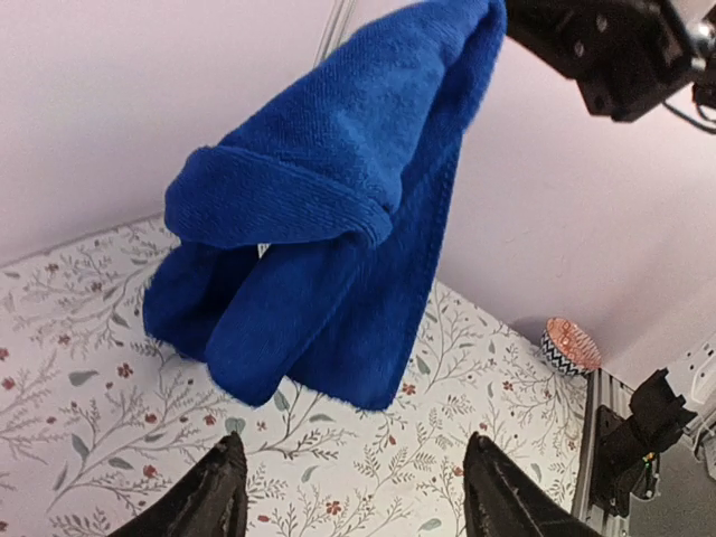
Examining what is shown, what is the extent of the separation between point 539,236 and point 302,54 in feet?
1.782

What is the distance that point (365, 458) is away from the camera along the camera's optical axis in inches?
13.33

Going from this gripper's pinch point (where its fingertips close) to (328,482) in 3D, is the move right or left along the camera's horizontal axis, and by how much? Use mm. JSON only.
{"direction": "left", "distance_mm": 24}

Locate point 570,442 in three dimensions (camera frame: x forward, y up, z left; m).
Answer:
(0.426, -0.246, -0.295)

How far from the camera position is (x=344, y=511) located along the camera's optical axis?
0.933 feet

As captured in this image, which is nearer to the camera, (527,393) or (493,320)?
(527,393)

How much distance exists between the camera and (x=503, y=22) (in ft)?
0.414

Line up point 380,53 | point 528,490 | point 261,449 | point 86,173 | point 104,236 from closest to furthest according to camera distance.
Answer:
1. point 528,490
2. point 380,53
3. point 261,449
4. point 86,173
5. point 104,236

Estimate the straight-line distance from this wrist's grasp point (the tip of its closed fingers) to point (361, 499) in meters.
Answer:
0.262

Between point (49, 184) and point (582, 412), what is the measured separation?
820mm

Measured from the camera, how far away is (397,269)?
179 millimetres

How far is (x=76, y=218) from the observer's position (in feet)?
1.439

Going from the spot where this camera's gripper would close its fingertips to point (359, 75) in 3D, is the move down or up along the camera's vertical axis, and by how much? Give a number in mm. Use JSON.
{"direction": "up", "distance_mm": 111}

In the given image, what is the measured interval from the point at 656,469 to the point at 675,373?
0.213 metres

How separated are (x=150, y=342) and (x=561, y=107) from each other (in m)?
0.652

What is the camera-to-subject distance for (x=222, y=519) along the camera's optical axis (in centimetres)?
7.7

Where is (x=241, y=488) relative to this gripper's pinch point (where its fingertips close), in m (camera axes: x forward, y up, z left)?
(-0.004, -0.010, 0.032)

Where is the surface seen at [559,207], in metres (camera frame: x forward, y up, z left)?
(0.561, 0.091, -0.337)

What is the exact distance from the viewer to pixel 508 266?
635mm

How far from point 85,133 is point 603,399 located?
87.7 centimetres

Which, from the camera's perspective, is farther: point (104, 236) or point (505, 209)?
point (505, 209)

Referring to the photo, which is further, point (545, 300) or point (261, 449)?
point (545, 300)

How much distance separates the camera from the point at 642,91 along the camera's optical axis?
13.5cm

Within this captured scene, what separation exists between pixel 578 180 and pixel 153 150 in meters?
0.662

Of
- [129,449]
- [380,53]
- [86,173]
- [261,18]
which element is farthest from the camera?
[261,18]

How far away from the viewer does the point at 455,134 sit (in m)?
0.150

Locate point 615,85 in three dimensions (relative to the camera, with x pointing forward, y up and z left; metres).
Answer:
(0.146, 0.089, -0.131)
